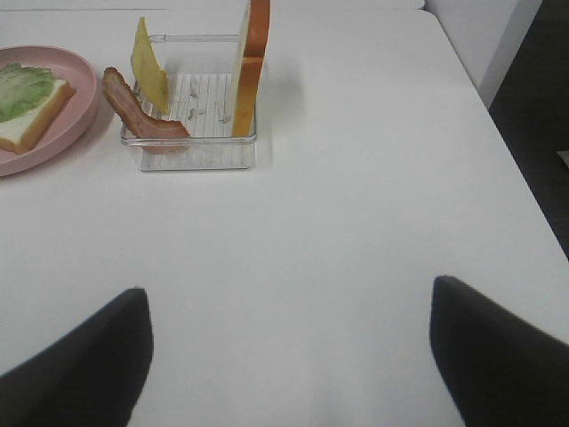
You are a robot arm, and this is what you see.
> What's the z-distance of the bacon strip from the camera? Round it. Tell me briefly.
Maybe 45 centimeters.
> Lateral offset direction of the bacon strip relative to the TCP: left or right? Tell me briefly.
Should be left.
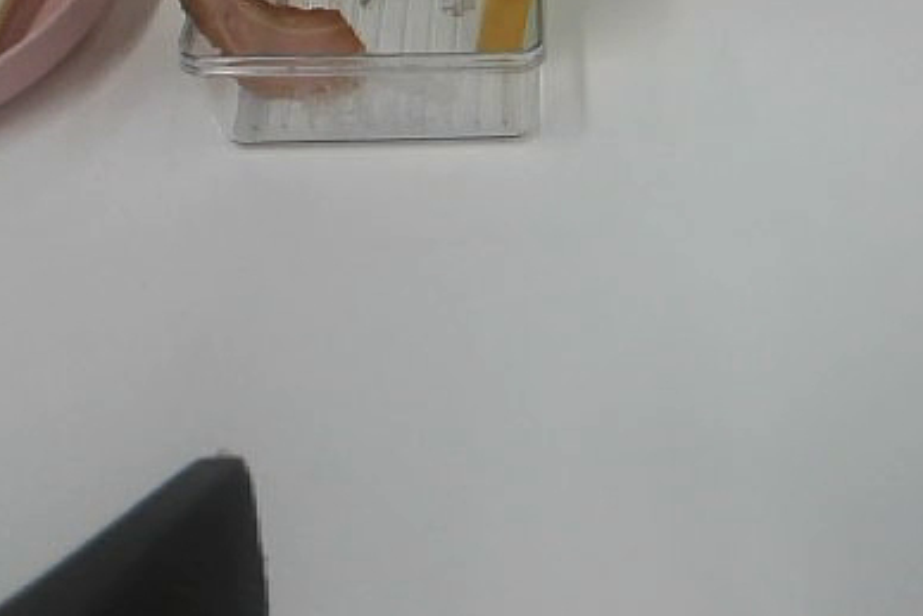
> What's the z-distance of the bacon strip from the camera? Round it. Tell me briefly.
Maybe 45 centimeters.
> Lateral offset direction of the bacon strip relative to the TCP: left or right? Tell me briefly.
Should be left.
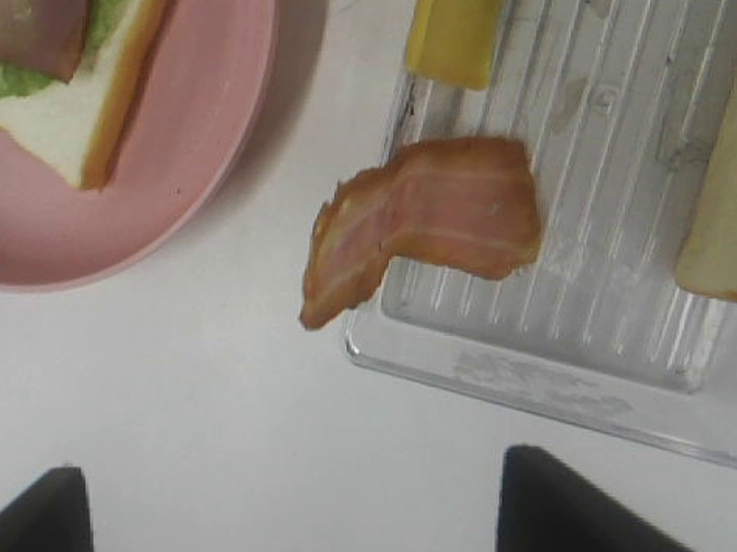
> What's the z-distance of the bacon at x=22, y=16 from the camera? Round it. Tell me briefly.
Maybe 28 centimeters.
> Lateral offset direction of the bread slice at x=70, y=125 relative to the TCP: left or right? Tell me briefly.
Should be left.
